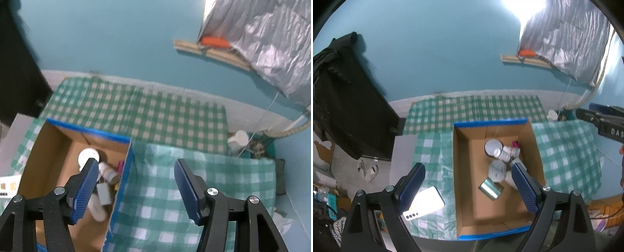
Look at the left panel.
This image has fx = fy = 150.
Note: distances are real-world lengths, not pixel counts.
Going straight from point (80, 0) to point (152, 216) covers 34 in.
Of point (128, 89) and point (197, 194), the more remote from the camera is point (128, 89).
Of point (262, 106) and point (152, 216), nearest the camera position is point (152, 216).
